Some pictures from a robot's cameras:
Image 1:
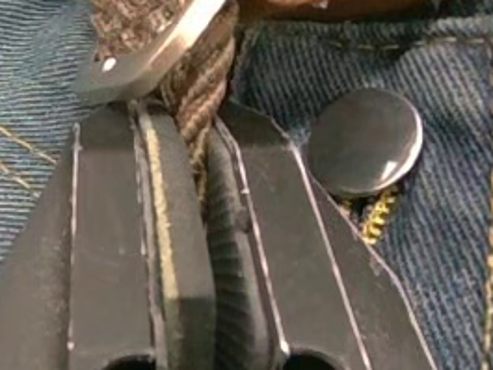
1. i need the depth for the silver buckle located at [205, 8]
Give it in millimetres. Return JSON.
{"estimate_mm": 81}
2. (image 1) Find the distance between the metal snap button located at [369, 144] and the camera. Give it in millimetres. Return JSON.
{"estimate_mm": 100}
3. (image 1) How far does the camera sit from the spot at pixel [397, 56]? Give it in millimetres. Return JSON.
{"estimate_mm": 106}
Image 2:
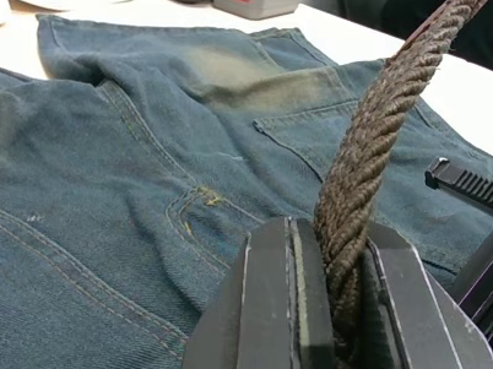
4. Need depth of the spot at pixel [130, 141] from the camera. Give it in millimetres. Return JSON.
{"estimate_mm": 337}
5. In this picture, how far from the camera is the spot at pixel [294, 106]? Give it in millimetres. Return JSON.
{"estimate_mm": 431}
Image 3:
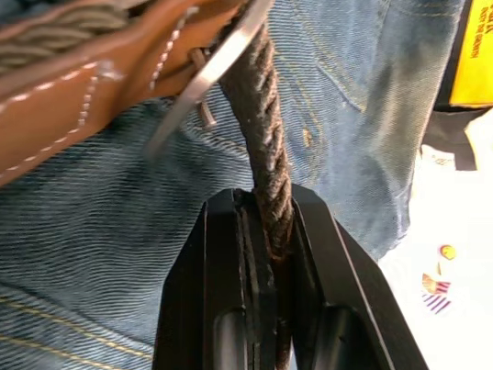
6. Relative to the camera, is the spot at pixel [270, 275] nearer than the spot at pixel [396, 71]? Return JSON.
{"estimate": true}
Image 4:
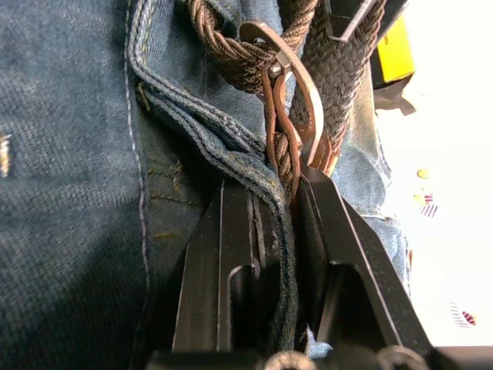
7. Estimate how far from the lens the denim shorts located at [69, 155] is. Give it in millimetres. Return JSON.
{"estimate_mm": 69}
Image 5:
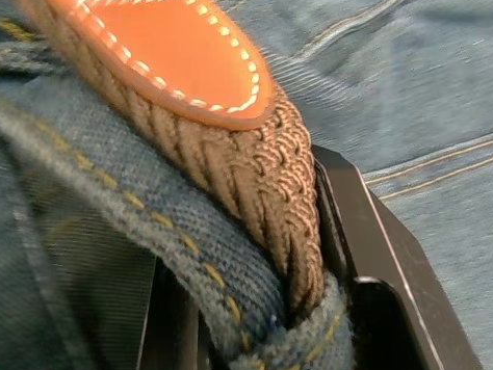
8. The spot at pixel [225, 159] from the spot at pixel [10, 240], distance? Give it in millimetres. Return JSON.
{"estimate_mm": 57}
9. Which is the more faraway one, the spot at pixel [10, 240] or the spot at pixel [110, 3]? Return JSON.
{"estimate": "spot at pixel [10, 240]"}
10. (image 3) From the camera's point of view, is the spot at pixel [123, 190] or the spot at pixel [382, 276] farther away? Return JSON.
{"estimate": "spot at pixel [123, 190]"}
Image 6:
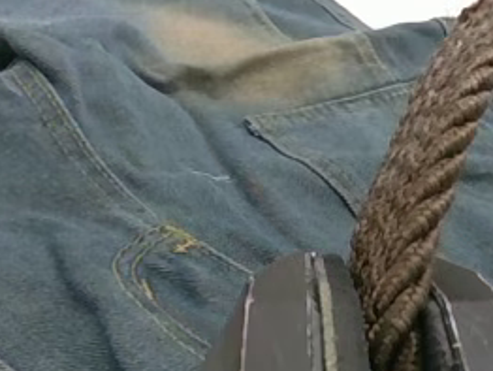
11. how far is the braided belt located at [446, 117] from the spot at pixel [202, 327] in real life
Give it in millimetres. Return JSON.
{"estimate_mm": 186}
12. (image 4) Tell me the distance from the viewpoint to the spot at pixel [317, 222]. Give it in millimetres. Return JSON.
{"estimate_mm": 65}
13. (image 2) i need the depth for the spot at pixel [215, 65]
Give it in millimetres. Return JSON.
{"estimate_mm": 503}
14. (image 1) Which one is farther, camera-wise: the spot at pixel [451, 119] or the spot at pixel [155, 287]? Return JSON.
{"estimate": "spot at pixel [451, 119]"}
